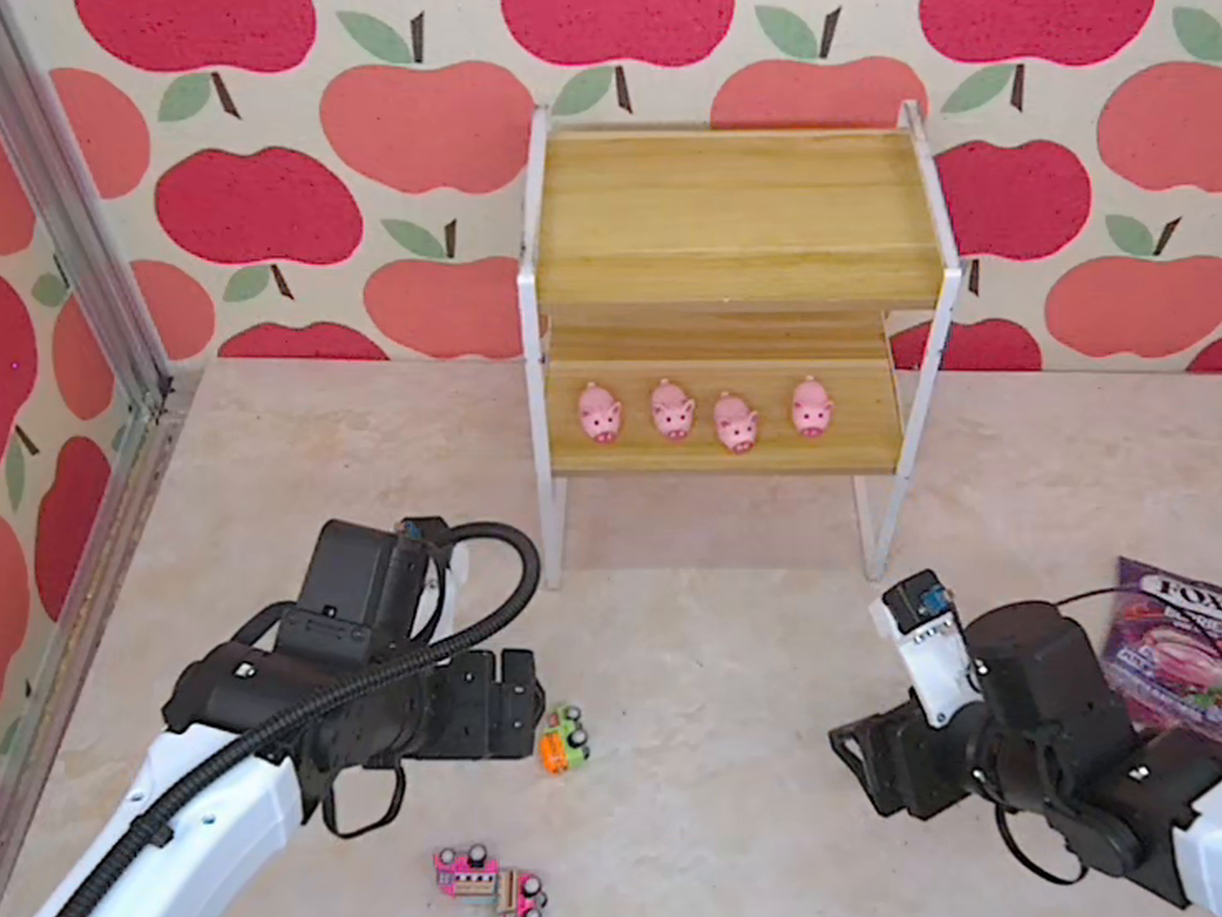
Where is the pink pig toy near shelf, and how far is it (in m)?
(812, 406), 0.963 m
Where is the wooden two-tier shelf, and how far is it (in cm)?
(746, 298), 82.3 cm
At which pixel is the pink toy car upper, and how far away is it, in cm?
(472, 876), 88.2 cm
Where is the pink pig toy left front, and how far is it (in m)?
(598, 412), 0.958 m
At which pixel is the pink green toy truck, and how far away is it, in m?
(522, 896), 0.874 m
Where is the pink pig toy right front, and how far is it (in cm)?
(671, 409), 95.9 cm
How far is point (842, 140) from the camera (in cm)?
93.1
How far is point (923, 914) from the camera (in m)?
0.895
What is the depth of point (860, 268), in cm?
84.2
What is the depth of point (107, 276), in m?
1.146
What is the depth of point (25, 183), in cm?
105.3
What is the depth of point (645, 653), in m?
1.031
